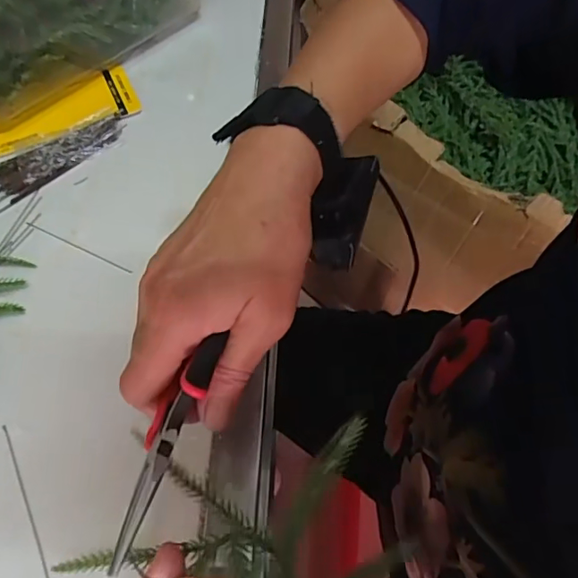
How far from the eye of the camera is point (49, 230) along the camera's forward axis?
1.289ft

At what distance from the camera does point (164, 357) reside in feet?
0.771

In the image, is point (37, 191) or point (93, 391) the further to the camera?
point (37, 191)

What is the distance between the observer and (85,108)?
471 millimetres

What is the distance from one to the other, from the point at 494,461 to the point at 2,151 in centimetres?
43.8

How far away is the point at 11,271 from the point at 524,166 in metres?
0.953

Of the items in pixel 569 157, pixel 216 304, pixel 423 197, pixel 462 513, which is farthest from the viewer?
pixel 569 157

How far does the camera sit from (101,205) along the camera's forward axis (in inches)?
16.01

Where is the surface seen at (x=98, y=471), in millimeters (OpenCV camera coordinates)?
(-114, 107, 319)

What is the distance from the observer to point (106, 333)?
35.2 centimetres

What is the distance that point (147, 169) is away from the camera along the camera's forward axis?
43.0 centimetres

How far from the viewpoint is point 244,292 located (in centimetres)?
22.2

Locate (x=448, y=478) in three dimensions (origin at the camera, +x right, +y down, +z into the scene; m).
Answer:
(0.097, 0.114, 0.332)

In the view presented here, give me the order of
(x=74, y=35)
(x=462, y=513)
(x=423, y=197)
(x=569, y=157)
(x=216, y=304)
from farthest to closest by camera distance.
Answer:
(x=569, y=157) → (x=423, y=197) → (x=74, y=35) → (x=462, y=513) → (x=216, y=304)

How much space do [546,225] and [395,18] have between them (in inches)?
22.29

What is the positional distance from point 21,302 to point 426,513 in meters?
0.317

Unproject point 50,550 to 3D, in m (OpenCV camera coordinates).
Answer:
(-0.131, 0.141, 0.296)

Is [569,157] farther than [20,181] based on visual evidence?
Yes

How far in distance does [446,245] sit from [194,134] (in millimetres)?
528

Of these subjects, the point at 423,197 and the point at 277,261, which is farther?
the point at 423,197

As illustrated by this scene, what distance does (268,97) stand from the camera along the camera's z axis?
0.249 m

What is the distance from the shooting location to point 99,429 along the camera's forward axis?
0.327 metres

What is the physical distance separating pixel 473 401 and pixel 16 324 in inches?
12.16
